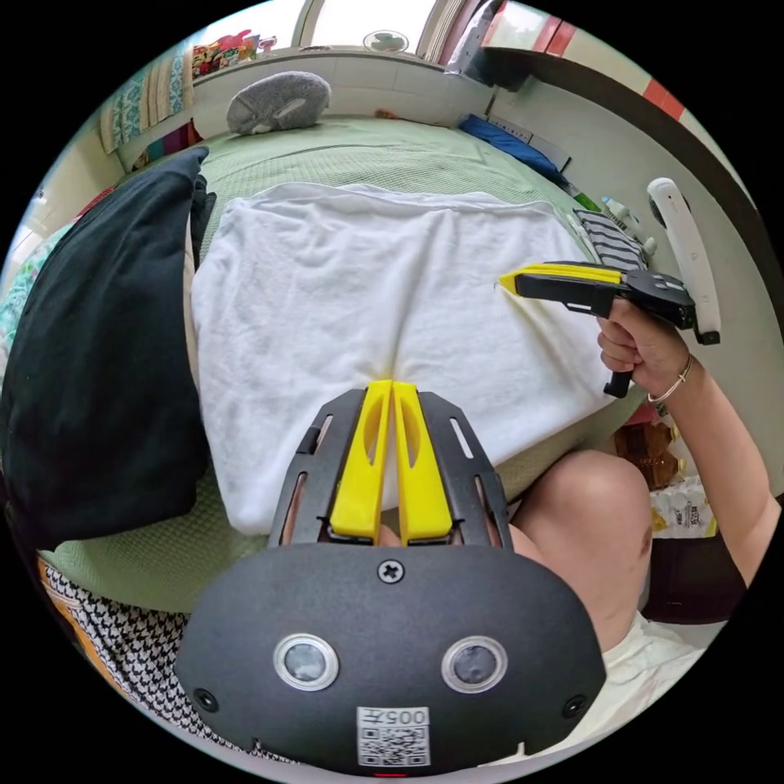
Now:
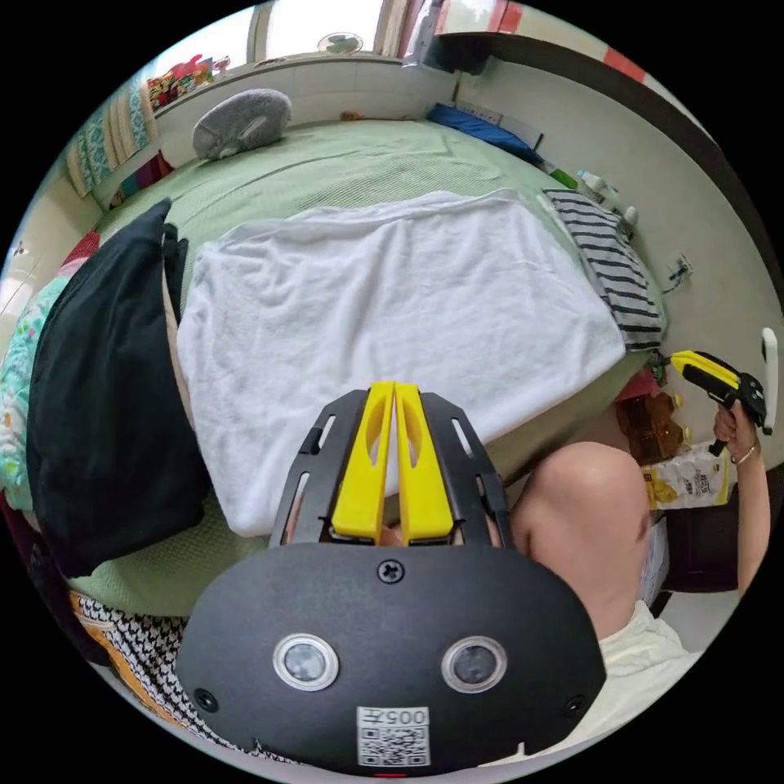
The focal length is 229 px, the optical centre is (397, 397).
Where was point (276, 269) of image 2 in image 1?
[317, 231]
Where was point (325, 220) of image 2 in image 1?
[372, 195]
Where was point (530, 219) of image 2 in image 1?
[564, 234]
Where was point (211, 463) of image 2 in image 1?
[214, 435]
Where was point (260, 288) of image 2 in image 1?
[297, 247]
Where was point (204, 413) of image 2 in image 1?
[214, 370]
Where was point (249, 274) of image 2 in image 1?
[286, 232]
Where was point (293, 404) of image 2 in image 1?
[327, 377]
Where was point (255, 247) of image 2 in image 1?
[294, 208]
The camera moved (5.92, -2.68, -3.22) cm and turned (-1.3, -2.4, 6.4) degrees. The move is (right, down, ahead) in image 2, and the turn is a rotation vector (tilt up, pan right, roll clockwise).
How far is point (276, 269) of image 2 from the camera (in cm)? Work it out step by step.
Match in image 1: (317, 231)
Lens distortion: too large to triangulate
Depth by eye: about 29.5 cm
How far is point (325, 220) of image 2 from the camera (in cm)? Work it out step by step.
Match in image 1: (372, 195)
Lens distortion: too large to triangulate
Depth by eye: about 33.2 cm
